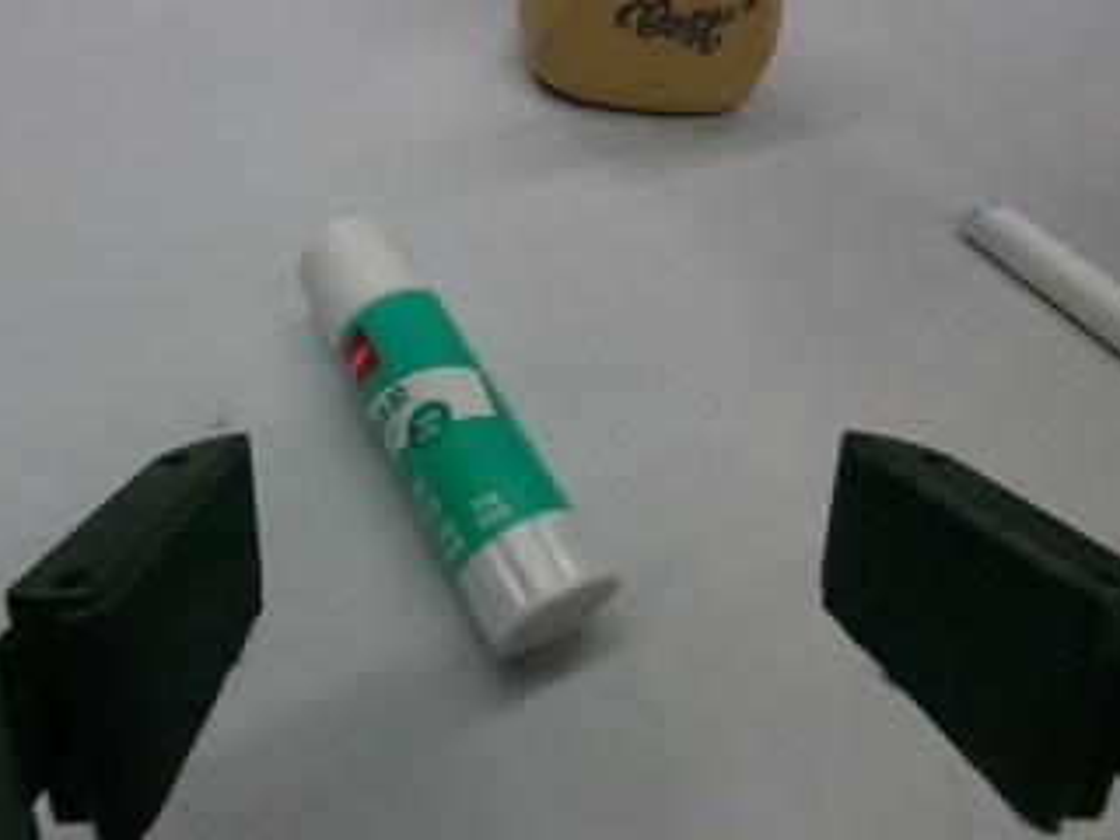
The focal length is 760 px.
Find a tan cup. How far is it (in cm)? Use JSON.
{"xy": [666, 57], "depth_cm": 22.8}
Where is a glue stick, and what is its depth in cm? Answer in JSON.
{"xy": [516, 551], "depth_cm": 12.6}
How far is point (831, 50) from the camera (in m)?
0.292
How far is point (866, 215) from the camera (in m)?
0.230
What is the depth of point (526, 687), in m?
0.134
